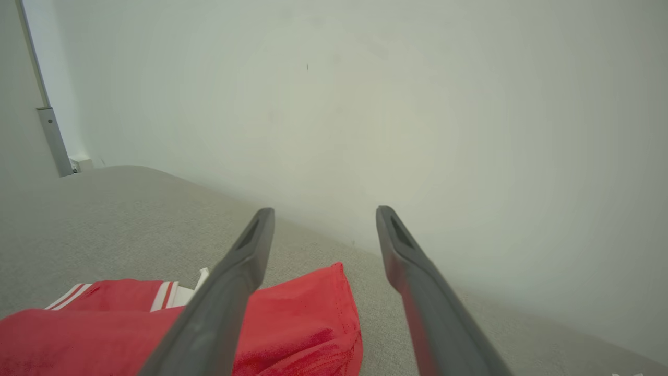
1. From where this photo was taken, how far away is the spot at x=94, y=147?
89.0 cm.
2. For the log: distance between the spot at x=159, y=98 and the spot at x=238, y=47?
31.5 cm.
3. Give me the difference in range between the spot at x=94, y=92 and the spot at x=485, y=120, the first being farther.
38.8 cm.
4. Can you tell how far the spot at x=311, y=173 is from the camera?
56.7 cm.
